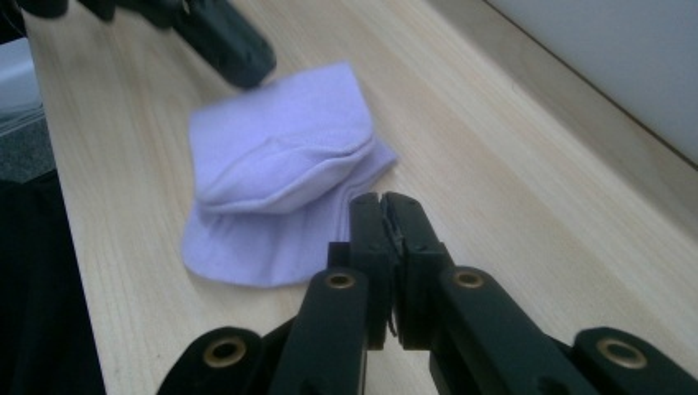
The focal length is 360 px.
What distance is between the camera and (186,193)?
173mm

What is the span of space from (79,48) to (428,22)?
8.78 inches

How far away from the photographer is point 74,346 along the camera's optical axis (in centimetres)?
21.5

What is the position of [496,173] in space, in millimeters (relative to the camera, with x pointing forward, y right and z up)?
(168, 70, 11)

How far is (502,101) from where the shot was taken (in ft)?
0.618

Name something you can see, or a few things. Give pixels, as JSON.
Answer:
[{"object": "cloth", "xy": [275, 165]}]

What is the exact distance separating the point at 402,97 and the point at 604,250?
4.64 inches

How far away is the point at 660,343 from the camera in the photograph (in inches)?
5.14

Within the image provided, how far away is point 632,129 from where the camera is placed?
17.5 cm

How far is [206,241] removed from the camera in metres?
0.152

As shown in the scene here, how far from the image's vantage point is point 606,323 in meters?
0.135

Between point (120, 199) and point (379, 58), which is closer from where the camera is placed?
point (120, 199)

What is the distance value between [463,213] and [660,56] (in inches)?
4.02

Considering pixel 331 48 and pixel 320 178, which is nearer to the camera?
pixel 320 178

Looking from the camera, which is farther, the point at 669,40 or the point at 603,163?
the point at 603,163

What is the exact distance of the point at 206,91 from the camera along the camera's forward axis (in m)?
0.204

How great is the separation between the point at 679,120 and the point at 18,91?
1.777 metres

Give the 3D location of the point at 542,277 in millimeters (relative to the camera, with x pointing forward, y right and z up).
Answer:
(144, 79, -32)
